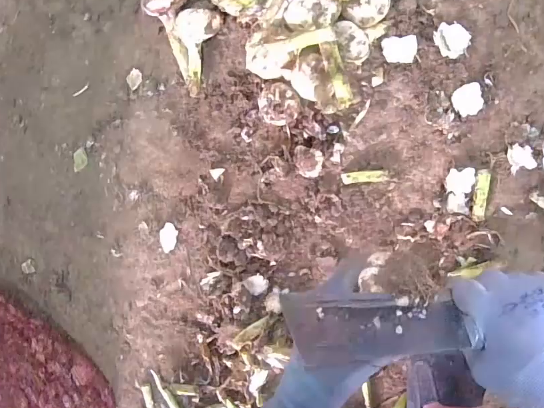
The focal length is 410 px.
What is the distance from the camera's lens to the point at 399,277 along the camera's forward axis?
264 millimetres

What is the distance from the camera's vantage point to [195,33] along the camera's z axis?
0.434 metres

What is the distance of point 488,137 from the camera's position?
412 mm

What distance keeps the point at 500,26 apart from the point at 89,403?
0.756m

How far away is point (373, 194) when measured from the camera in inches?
18.02

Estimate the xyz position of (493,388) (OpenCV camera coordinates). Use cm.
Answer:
(14.7, 12.6, 23.3)

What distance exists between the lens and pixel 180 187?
1.678ft

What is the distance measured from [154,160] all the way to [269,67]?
0.190m

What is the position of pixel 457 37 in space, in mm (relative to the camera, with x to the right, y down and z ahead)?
(183, -187, 388)

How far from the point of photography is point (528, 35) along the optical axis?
37.6cm

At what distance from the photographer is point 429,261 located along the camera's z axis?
452mm

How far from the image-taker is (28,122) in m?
0.548

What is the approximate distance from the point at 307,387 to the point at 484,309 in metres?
0.137

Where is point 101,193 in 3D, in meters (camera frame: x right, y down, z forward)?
(-0.238, -0.023, 0.536)

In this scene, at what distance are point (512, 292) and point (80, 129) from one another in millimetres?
544

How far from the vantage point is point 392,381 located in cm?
49.0
